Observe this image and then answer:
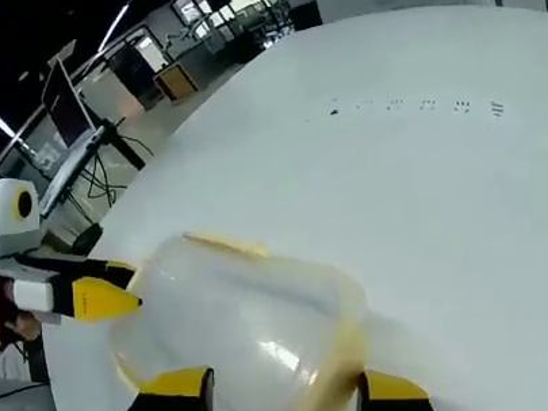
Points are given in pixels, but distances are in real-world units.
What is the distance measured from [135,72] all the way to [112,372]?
19.545 feet

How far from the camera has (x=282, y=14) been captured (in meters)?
4.006

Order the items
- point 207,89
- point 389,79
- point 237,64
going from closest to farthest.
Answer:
point 389,79 < point 207,89 < point 237,64

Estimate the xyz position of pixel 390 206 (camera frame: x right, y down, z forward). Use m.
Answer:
(0.097, -0.001, 0.224)

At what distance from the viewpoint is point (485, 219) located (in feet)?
0.557

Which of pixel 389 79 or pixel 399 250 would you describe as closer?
pixel 399 250

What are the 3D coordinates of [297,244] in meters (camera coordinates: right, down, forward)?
(0.020, 0.034, 0.249)

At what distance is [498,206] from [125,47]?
6.191m

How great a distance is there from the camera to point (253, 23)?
422.7 cm

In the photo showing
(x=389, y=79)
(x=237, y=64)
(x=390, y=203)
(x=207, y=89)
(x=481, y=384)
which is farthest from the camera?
(x=237, y=64)

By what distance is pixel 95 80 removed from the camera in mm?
4450

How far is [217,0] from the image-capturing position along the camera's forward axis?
11.456 ft

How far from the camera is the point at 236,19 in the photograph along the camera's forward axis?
13.707 ft

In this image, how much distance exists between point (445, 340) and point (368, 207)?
12.9cm

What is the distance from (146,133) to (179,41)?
6.030 feet

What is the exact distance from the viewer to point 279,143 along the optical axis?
1.251ft

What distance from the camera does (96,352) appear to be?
0.958ft

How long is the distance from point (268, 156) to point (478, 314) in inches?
11.96

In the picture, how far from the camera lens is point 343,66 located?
0.472 metres

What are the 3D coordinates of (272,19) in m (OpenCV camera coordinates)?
(-0.039, -3.182, 4.100)

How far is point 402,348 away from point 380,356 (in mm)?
15

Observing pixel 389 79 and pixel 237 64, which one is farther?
pixel 237 64

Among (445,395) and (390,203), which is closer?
(445,395)
